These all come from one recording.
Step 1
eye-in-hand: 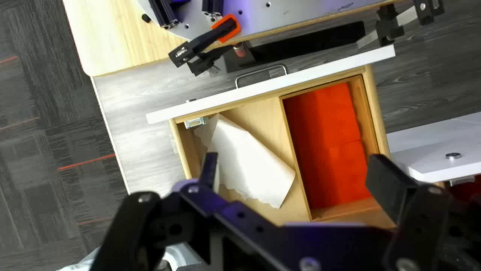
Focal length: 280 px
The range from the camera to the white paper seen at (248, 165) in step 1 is 0.6 m.
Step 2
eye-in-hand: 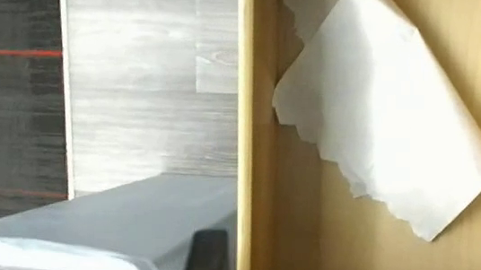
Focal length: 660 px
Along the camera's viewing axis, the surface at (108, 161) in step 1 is 1.5 m out.
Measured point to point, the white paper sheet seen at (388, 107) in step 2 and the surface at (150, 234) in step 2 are 0.4 m apart.
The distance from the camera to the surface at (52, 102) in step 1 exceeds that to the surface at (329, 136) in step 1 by 0.9 m.
